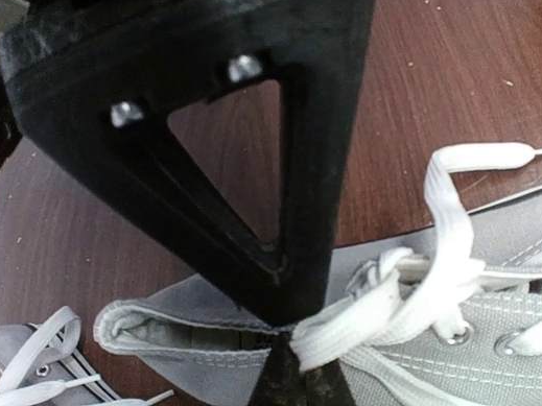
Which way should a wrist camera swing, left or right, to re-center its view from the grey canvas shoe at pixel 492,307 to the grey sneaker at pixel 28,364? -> Left
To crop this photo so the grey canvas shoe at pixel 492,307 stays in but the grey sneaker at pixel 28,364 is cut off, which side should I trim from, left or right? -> Left
